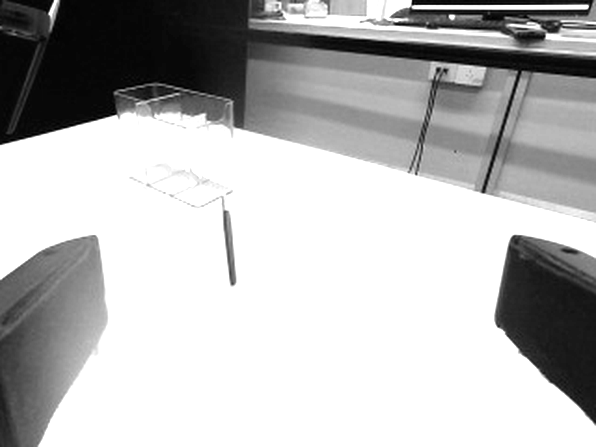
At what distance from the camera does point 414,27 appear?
Around 1.518m.
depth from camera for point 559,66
0.954m or so.
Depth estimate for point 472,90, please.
About 1.397m from the camera.
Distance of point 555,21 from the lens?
1.435m, roughly.
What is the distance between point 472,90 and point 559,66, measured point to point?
Roughly 0.452m in a straight line.
